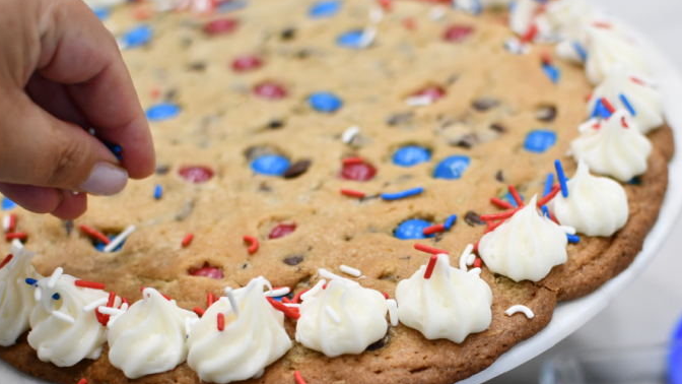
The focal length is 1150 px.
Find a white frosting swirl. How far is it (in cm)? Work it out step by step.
Location: (239, 336)
Opposite edges: (199, 374), (272, 288)
Size in pixels = √((272 - 199)² + (374 - 288)²) = 113 px
True size ≈ 3.4 cm
Distance from the camera = focal length × true size / size in pixels = 1150 × 3.4 / 113 = 34.6 cm
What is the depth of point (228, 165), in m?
0.425
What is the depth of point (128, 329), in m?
0.348
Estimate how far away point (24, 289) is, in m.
0.364
